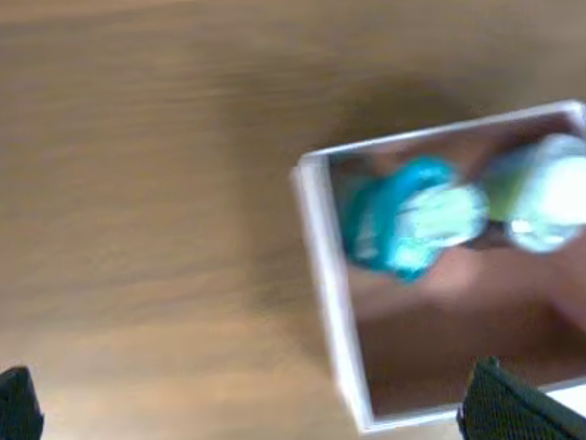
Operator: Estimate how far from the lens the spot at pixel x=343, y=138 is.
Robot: 16.6 in
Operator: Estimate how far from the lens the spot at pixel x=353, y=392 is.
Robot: 12.8 in
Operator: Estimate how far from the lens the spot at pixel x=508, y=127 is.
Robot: 14.1 in
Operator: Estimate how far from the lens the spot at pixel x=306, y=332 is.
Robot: 16.2 in
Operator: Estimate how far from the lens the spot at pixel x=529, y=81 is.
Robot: 17.3 in
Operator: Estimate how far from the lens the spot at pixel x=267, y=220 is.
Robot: 16.3 in
